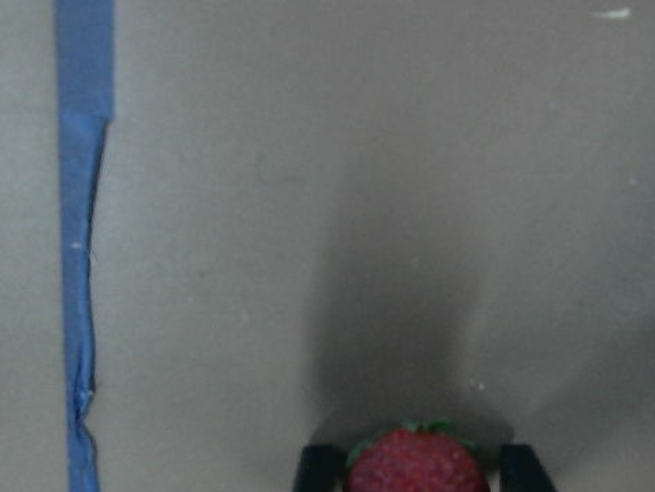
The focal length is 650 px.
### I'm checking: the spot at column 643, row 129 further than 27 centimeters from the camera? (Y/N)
N

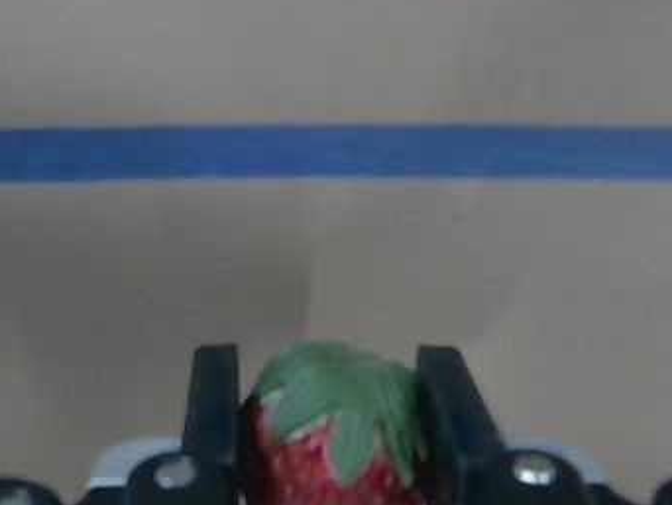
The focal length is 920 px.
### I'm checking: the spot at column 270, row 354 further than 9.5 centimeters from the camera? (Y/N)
Y

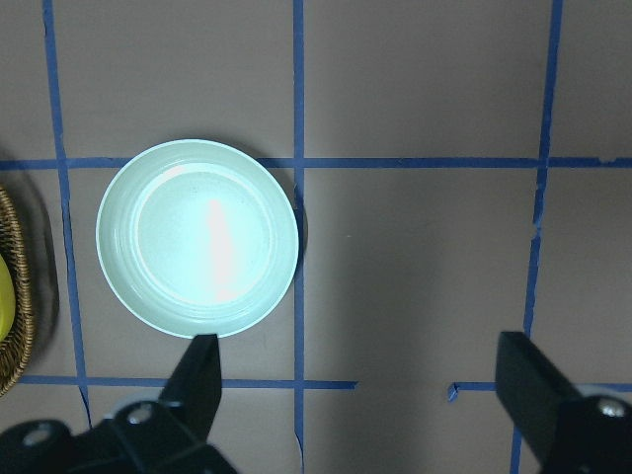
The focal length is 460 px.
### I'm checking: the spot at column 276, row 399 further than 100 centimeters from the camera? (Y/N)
N

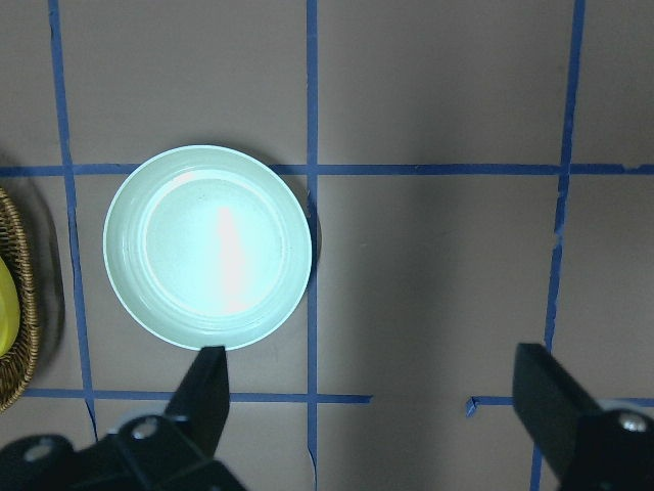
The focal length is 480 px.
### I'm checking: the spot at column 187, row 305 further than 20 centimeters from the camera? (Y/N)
Y

